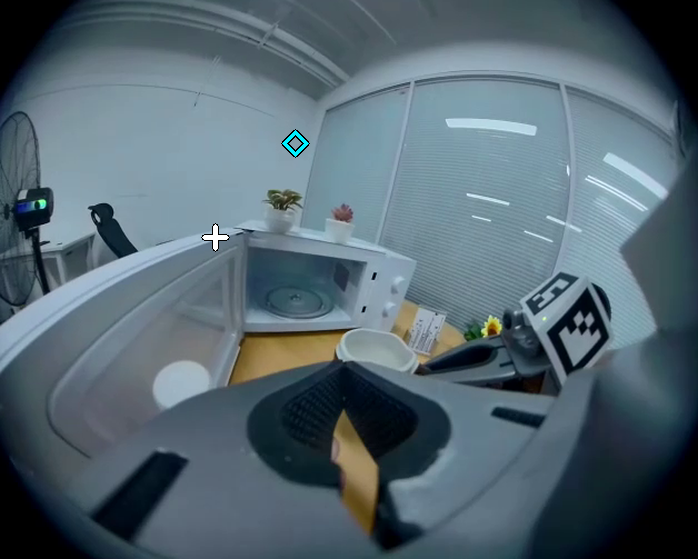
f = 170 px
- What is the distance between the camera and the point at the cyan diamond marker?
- Approximately 1584 millimeters.
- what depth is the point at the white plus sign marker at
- Approximately 171 millimeters.
